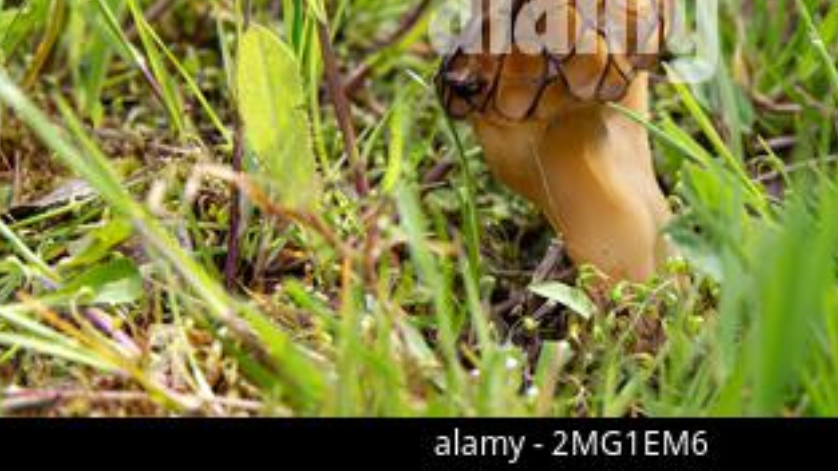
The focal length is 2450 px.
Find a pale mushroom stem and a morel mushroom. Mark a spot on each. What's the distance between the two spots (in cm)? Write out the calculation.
Pale mushroom stem: pixel (590, 180), depth ~ 45.9 cm
Morel mushroom: pixel (555, 49), depth ~ 44.7 cm
Offset across the image ~ 2.5 cm
Depth offset = 45.9 - 44.7 = 1.2 cm
Total distance = sqrt(offset across the image**2 + depth offset**2) = sqrt(2.5**2 + 1.2**2) = 2.8 cm
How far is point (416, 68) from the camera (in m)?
0.542
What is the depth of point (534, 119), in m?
0.454
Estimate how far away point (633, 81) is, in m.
0.461
